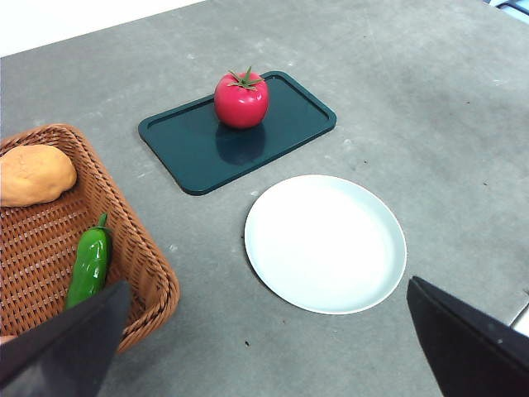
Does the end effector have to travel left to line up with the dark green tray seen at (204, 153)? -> Yes.
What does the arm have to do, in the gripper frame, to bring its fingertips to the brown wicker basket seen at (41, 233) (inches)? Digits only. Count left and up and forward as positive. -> +10.1, -4.4, +10.9
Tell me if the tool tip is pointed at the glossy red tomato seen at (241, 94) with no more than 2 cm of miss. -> No.
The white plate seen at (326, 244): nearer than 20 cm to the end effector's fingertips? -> No.
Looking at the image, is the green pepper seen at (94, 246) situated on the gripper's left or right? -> left
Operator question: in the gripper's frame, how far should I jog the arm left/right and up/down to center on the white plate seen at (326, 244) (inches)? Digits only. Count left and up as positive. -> -2.6, -5.3
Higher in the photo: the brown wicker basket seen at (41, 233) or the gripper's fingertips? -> The brown wicker basket seen at (41, 233).
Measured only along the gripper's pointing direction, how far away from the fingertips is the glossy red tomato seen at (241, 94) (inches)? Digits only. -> 16.7
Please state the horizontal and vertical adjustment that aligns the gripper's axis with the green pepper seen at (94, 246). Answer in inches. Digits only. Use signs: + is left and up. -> +7.0, -4.1
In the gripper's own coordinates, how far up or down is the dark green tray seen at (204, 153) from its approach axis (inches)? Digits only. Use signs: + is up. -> -2.1
